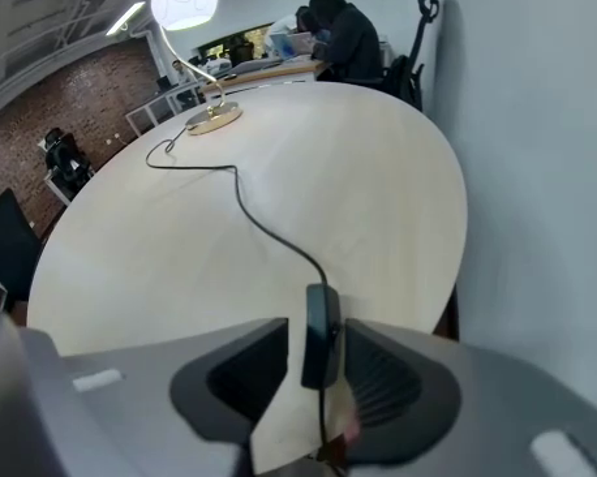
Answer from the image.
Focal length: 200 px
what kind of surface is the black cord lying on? a pale tabletop with rounded edges
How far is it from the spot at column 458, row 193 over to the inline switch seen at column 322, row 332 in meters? ~0.202 meters.
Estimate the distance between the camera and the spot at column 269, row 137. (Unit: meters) ~0.324 meters.
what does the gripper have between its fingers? a dark rectangular piece on a black cord
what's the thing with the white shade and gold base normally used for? it's a lamp, used to light up the space around it.
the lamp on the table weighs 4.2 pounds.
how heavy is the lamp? 4.2 pounds
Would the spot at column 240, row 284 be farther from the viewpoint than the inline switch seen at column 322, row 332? Yes.
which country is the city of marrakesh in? morocco
